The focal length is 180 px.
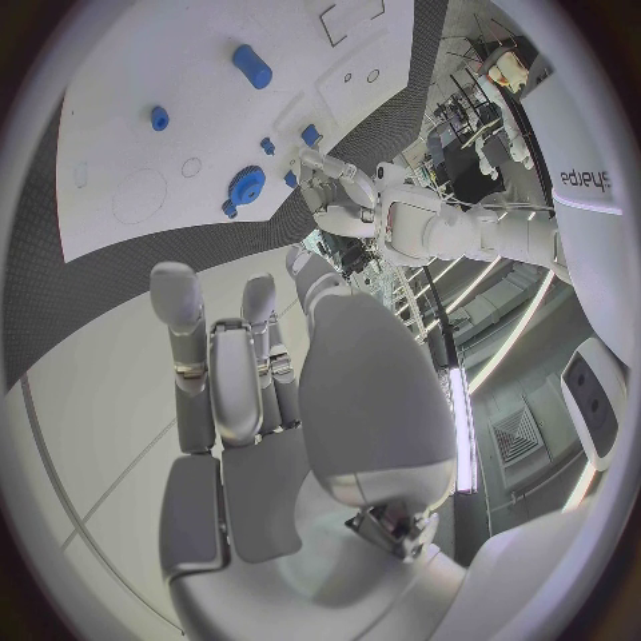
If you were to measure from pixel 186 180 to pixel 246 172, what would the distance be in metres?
0.087

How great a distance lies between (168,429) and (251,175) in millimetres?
1167

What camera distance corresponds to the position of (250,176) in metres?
0.222

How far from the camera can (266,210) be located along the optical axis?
370mm

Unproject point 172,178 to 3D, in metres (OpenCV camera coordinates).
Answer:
(-0.156, -0.126, 0.139)

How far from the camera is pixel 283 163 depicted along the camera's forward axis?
26.3 cm

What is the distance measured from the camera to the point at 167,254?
23.6 centimetres

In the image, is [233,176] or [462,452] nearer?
[233,176]

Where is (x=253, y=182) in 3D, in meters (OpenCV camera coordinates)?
(-0.091, -0.165, 0.230)

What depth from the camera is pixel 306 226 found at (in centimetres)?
69.0

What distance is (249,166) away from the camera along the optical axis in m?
0.216

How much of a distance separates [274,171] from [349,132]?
0.167m

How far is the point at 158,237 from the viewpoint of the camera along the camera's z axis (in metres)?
0.190

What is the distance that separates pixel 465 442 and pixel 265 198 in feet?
2.625

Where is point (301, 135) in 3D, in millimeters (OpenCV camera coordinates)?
(-20, -220, 215)

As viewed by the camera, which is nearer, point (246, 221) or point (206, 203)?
point (206, 203)

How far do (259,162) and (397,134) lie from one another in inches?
16.75

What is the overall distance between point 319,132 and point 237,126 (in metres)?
0.148

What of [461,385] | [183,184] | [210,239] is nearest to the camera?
[183,184]

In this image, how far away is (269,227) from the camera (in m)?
0.470

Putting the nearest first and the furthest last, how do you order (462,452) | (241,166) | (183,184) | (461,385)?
(183,184) → (241,166) → (462,452) → (461,385)

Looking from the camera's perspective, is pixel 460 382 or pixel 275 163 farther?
pixel 460 382

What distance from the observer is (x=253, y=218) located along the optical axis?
362 mm
